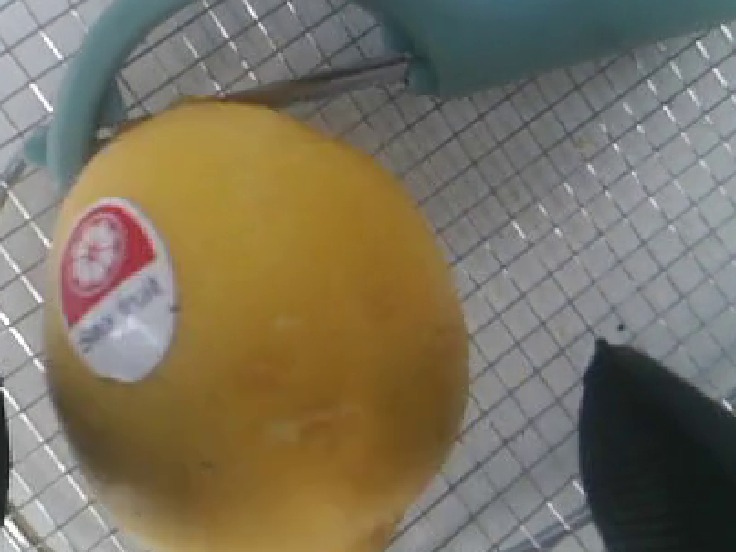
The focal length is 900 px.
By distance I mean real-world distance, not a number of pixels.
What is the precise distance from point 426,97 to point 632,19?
3.6 centimetres

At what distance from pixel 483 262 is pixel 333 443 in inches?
2.91

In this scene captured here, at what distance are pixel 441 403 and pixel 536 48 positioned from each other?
6.8 centimetres

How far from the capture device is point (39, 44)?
141 mm

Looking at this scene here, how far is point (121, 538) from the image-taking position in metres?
0.156

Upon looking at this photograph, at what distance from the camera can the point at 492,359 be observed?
6.81 inches

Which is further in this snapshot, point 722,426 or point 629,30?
point 629,30

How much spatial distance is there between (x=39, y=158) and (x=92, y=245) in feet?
0.135

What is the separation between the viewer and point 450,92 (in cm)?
15.2

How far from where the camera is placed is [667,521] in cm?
10.4

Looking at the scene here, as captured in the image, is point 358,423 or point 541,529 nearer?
point 358,423

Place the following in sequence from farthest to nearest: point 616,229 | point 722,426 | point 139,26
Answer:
point 616,229, point 139,26, point 722,426

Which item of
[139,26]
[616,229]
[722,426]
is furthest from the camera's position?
[616,229]

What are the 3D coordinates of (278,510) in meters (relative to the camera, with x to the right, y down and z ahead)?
(-0.010, 0.026, 0.104)

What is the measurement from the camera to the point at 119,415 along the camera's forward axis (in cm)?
10.5

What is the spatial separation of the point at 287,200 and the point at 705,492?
5.3 centimetres

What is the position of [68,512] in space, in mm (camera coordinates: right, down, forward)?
(-50, 40, 154)

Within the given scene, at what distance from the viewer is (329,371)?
0.102m

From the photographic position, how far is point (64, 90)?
5.39 inches

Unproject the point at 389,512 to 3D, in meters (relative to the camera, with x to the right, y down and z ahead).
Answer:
(0.002, 0.027, 0.110)

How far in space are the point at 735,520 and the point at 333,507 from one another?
4.1cm

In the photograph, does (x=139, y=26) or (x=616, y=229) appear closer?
(x=139, y=26)

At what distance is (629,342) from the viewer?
17.9 cm
